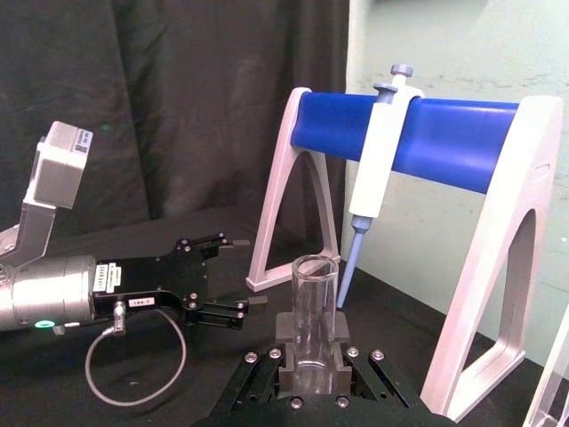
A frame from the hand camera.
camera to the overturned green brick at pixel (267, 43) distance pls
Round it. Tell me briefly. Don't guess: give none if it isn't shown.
none

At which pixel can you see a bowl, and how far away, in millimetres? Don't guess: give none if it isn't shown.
none

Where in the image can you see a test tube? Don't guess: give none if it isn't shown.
(313, 308)

